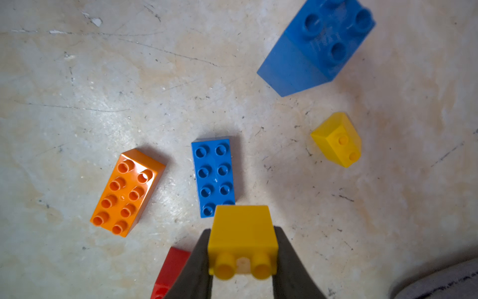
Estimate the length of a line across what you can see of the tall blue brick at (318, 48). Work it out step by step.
Physical size ≈ 3.3 cm
Edges: (288, 25), (343, 67)
Apparent size = √((343 − 288)² + (67 − 25)²) = 69 px
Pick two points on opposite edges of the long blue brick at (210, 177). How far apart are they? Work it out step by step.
Physical size ≈ 3.1 cm
Edges: (196, 179), (232, 174)
Apparent size = √((232 − 196)² + (179 − 174)²) = 36 px
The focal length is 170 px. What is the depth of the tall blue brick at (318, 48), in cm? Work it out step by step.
Distance = focal length × physical size ÷ apparent size = 170 × 3.3 ÷ 69 = 8.1 cm
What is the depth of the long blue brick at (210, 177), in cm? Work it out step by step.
Distance = focal length × physical size ÷ apparent size = 170 × 3.1 ÷ 36 = 14.6 cm
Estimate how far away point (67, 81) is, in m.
0.142
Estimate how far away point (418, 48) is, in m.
0.162
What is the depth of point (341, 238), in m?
0.186
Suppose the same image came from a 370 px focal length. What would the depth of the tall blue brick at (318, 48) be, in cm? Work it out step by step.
Distance = focal length × physical size ÷ apparent size = 370 × 3.3 ÷ 69 = 17.7 cm
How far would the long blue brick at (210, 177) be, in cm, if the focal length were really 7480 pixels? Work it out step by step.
Distance = focal length × physical size ÷ apparent size = 7480 × 3.1 ÷ 36 = 644.1 cm
